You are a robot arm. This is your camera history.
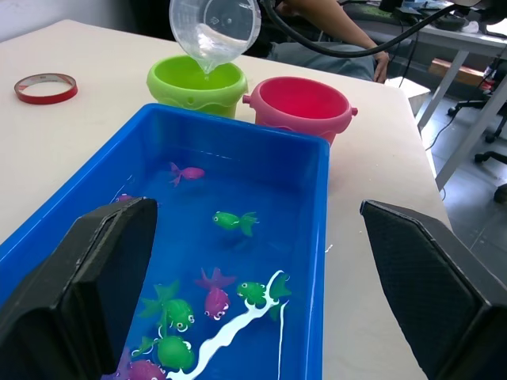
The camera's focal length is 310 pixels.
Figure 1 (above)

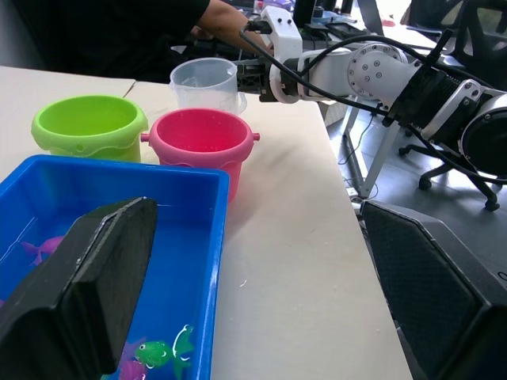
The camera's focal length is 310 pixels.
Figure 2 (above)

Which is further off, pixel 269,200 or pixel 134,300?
Pixel 269,200.

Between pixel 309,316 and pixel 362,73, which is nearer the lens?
Pixel 309,316.

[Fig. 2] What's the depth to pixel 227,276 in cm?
Around 30.2 cm.

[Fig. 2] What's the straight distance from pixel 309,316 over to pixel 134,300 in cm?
Around 23.4 cm.

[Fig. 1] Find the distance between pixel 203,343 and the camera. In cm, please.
Around 21.1 cm.

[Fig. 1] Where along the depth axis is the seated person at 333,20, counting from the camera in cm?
Around 89.9 cm.

